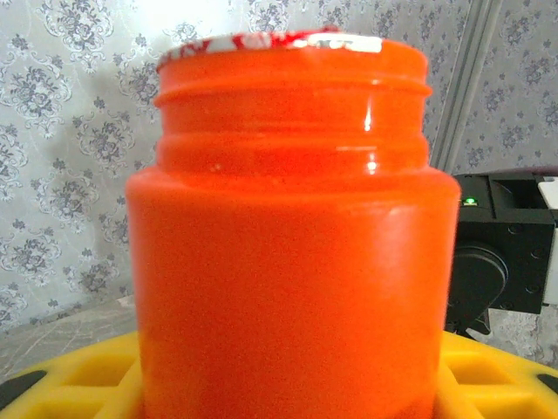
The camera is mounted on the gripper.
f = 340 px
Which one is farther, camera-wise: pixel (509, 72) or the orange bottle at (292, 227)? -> Pixel (509, 72) is more distant.
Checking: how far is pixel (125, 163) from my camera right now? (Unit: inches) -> It's 17.6 in away.
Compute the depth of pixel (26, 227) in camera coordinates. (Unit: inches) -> Its depth is about 16.2 in.
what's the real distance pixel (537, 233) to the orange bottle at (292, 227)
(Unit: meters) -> 0.178 m
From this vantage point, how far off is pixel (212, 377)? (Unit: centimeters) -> Pixel (212, 377) sits about 5.1 cm away.
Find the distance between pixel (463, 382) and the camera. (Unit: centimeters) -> Approximately 6.9 cm.
